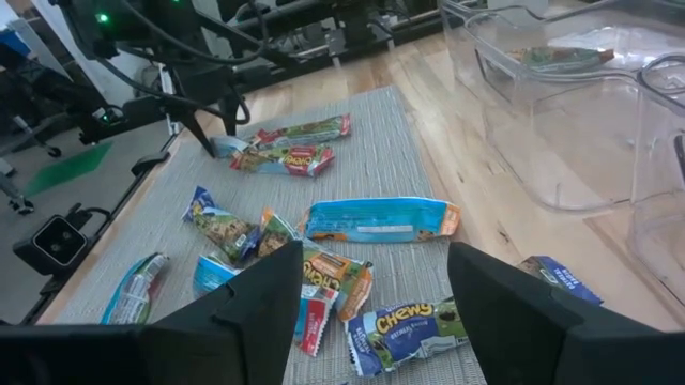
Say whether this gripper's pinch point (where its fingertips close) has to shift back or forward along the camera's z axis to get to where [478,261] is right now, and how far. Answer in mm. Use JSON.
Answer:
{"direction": "back", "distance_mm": 20}

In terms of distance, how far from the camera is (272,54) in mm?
695

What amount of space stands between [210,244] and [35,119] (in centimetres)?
71.2

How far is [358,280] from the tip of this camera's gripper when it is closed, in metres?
0.126

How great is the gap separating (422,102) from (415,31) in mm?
289

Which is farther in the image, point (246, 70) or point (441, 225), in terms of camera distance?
point (246, 70)

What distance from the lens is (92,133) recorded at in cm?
77.5

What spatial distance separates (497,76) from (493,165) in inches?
3.18

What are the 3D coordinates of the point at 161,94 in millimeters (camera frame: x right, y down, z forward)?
(-212, -116, 402)

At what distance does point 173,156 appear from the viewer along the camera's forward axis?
557 millimetres

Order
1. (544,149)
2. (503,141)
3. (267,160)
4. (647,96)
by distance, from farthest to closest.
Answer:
(267,160)
(503,141)
(544,149)
(647,96)

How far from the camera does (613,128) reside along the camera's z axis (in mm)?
233

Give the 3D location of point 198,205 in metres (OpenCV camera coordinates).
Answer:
(-0.149, 0.013, 0.357)

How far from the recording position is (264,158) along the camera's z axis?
15.90 inches

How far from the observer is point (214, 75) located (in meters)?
0.397

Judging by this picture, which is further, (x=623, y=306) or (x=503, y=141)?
(x=503, y=141)

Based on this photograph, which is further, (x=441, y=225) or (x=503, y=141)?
(x=503, y=141)

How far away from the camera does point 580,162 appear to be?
0.938 ft

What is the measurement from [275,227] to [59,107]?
2.484 ft

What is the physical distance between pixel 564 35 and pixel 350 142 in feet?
1.038

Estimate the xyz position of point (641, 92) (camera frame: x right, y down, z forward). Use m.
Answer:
(0.146, -0.049, 0.168)

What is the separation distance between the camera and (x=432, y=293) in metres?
0.231

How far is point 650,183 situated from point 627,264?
0.166ft

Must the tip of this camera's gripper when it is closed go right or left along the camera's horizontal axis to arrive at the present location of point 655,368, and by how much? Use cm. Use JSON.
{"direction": "right", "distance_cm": 2.9}

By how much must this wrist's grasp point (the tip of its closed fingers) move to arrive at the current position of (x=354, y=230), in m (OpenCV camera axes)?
(-0.001, 0.011, 0.169)

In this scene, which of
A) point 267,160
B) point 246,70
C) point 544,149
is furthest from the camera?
point 246,70

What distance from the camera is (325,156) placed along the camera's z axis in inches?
14.85
